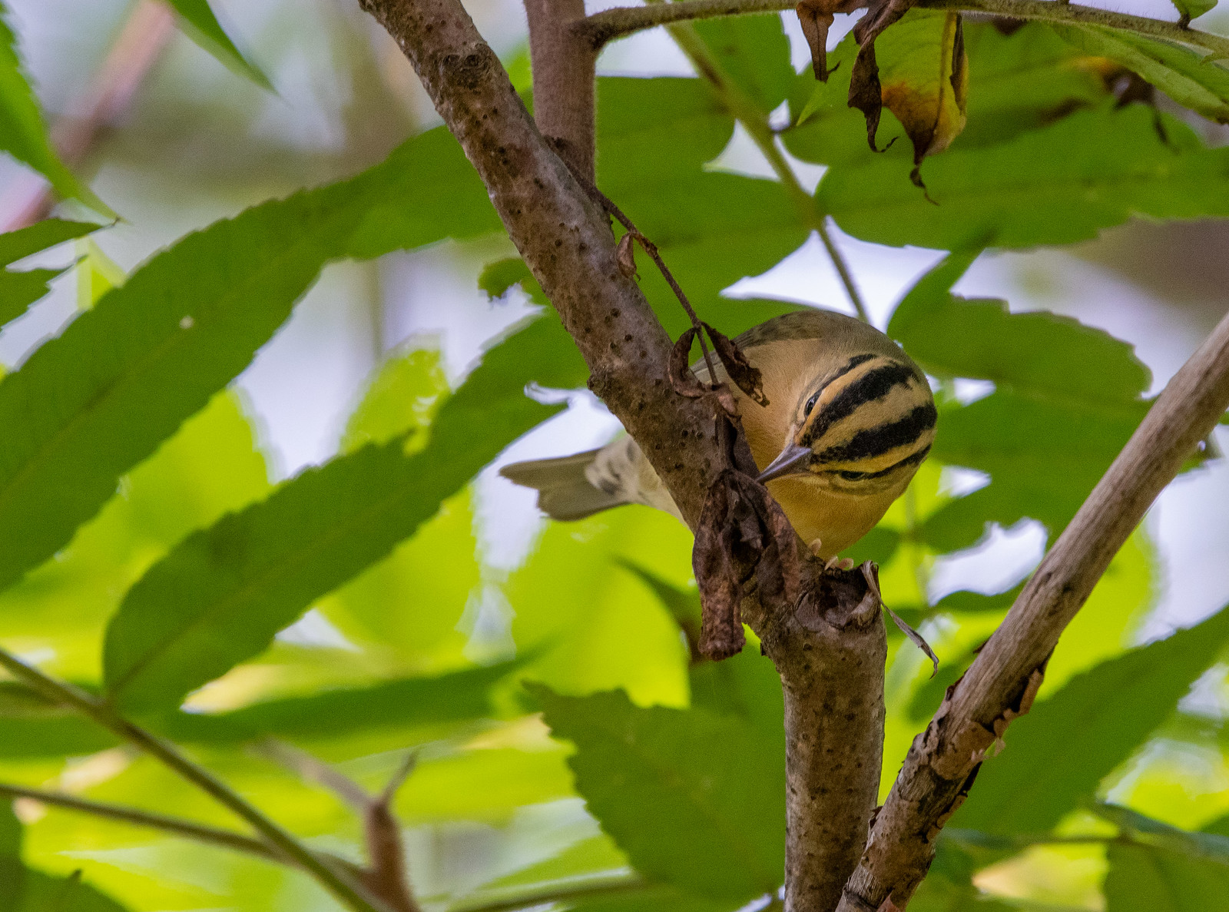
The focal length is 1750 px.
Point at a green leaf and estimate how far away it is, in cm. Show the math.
Pixel: (317, 531)
Edge pixels: (107, 682), (575, 350)
Size in the image = sqrt((575 - 107)**2 + (682 - 350)**2) = 574 px
Actual size ~ 12.5 cm
Distance from the camera = focal length * actual size / size in the image = 1750 * 12.5 / 574 = 38.1 cm
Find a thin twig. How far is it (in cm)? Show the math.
Pixel: (767, 149)
Edge pixels: (669, 4), (868, 321)
Size in the image = sqrt((868 - 669)**2 + (321 - 4)**2) = 374 px
Actual size ~ 8.5 cm
Distance from the camera = focal length * actual size / size in the image = 1750 * 8.5 / 374 = 39.8 cm
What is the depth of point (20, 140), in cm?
36.2
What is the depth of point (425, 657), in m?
0.475
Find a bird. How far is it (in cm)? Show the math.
Pixel: (792, 438)
Edge pixels: (515, 482), (932, 397)
Size in the image = sqrt((932 - 515)**2 + (482 - 397)**2) = 426 px
Actual size ~ 9.6 cm
Distance from the camera = focal length * actual size / size in the image = 1750 * 9.6 / 426 = 39.4 cm
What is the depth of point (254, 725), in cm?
42.7
